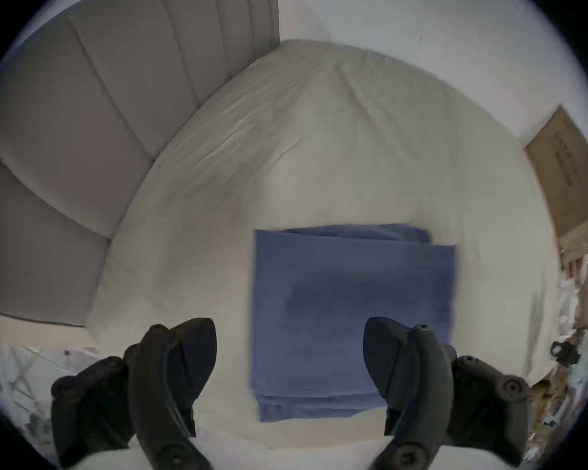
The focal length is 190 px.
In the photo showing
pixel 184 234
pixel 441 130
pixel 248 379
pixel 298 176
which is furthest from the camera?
pixel 441 130

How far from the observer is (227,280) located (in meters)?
0.19

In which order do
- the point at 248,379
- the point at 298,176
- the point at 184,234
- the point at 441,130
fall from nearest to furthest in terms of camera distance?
the point at 248,379 < the point at 184,234 < the point at 298,176 < the point at 441,130

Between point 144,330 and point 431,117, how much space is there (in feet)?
2.28

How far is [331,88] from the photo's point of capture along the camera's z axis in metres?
0.33

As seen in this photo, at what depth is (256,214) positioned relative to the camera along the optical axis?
8.75 inches

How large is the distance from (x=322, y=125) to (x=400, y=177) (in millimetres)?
152

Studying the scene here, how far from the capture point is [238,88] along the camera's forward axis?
31.9 centimetres

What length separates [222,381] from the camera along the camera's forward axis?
15.9cm

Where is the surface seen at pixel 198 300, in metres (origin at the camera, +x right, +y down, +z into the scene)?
(-0.106, 0.072, 0.184)

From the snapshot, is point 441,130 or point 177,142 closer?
point 177,142

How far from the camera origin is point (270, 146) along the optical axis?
0.26 metres

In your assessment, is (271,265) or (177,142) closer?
(271,265)

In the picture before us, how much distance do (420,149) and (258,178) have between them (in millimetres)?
301

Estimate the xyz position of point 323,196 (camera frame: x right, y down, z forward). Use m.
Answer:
(0.037, -0.049, 0.236)

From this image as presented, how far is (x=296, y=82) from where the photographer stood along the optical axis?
0.33 metres

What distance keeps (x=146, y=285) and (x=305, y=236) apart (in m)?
0.20

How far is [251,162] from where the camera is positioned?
0.25 meters

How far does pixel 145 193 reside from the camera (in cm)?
22.6

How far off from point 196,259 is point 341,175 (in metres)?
0.21

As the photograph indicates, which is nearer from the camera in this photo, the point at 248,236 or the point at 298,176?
the point at 248,236

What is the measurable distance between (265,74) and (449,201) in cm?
47.3

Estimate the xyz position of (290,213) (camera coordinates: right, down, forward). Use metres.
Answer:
(-0.004, -0.026, 0.226)
